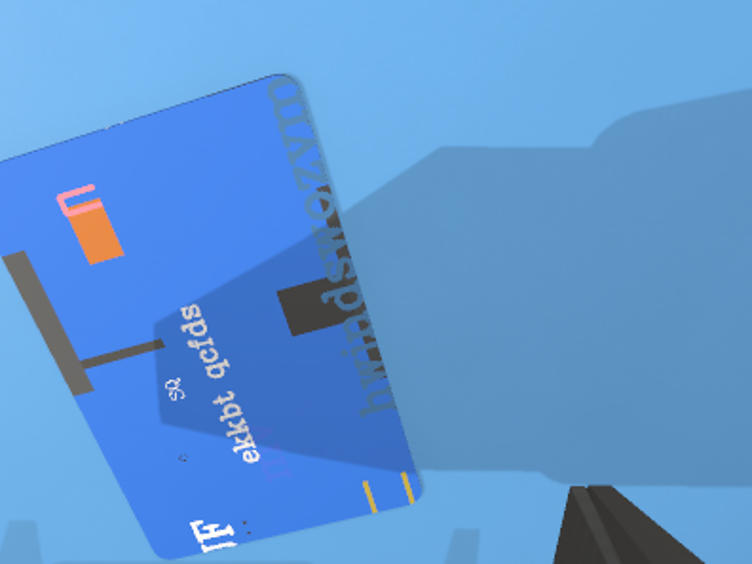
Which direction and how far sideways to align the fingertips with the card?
left by 0.4 inches
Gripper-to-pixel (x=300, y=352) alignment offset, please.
right by 0.2 inches, up by 0.3 inches
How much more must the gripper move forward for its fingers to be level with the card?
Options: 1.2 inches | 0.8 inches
1.2 inches
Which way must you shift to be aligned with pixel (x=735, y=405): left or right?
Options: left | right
right
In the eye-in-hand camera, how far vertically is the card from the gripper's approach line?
up by 0.6 inches
